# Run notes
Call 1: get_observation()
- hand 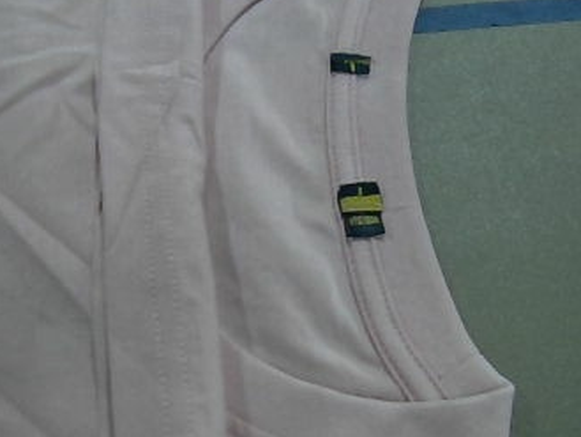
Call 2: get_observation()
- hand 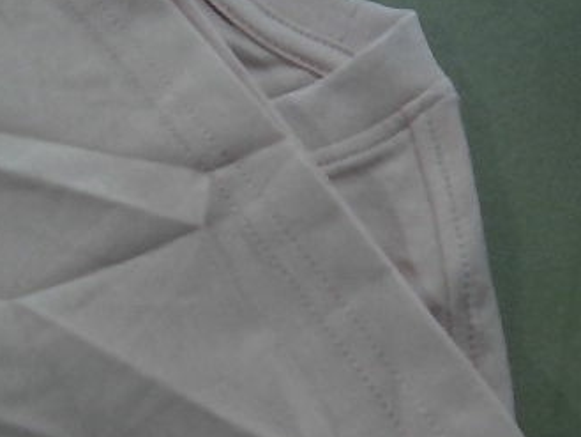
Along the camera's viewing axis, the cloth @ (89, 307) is 17.9 cm out.
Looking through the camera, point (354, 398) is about 16.8 cm away.
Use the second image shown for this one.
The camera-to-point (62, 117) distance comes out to 19.7 cm.
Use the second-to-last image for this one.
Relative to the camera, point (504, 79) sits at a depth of 25.3 cm.
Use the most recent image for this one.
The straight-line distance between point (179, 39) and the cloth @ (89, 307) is 6.9 cm.
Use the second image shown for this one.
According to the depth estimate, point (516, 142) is 18.9 cm from the camera.
